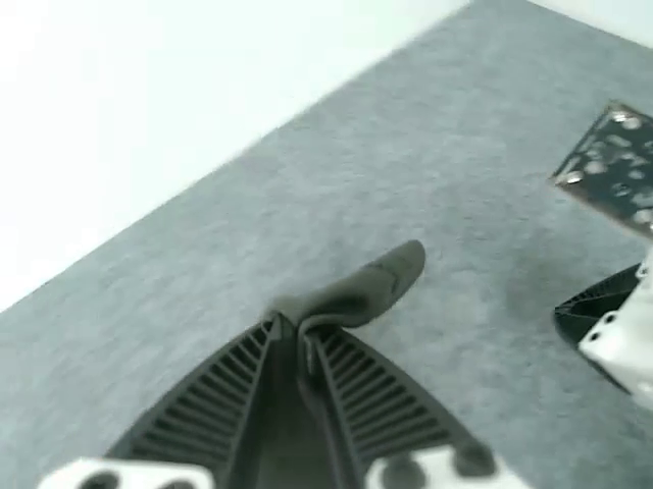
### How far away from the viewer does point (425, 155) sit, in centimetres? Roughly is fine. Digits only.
49

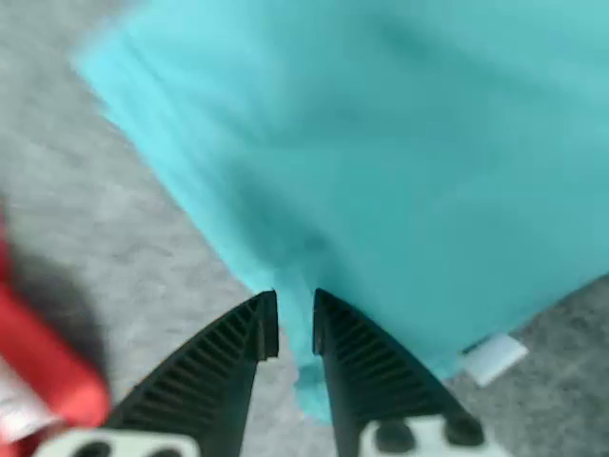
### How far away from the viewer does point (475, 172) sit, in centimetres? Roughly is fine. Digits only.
14

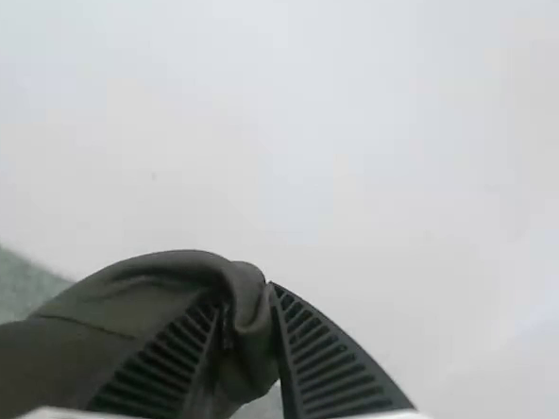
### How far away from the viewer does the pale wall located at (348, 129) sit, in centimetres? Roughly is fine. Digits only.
36

